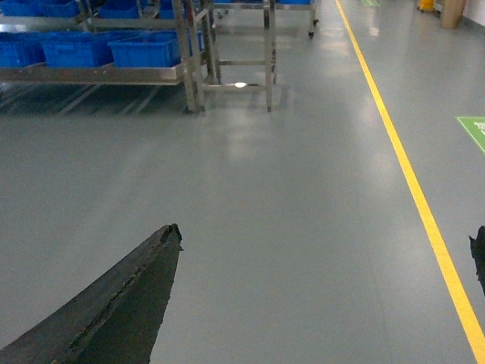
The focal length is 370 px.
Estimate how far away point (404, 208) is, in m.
1.680
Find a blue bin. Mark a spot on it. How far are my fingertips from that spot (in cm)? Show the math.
Where the fingertips would meet: pixel (323, 235), depth ≈ 10.1 cm
Blue bin: pixel (155, 49), depth ≈ 221.3 cm
Forward = object depth - fingertip depth = 221.3 - 10.1 = 211.2 cm
Right of the fingertips ≈ -83.0 cm
Down from the fingertips ≈ -64.8 cm
Straight-line distance = √(forward² + right² + down²) = √(211.2² + (-83.0)² + (-64.8)²) = 236.0 cm
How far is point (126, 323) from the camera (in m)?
0.073
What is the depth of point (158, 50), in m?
2.218
